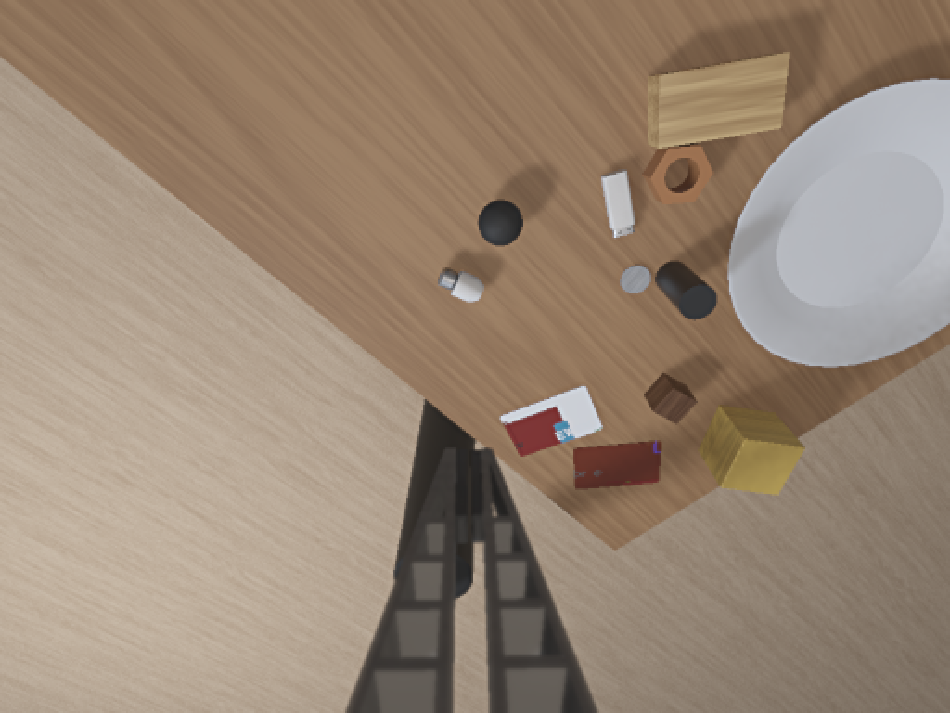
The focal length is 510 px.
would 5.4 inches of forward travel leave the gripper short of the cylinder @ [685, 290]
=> Yes
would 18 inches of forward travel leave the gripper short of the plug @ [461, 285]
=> No
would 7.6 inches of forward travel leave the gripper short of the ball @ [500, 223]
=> Yes
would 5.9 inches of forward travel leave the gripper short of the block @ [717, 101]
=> Yes
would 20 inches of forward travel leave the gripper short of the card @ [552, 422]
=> No
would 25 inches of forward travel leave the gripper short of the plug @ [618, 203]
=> No
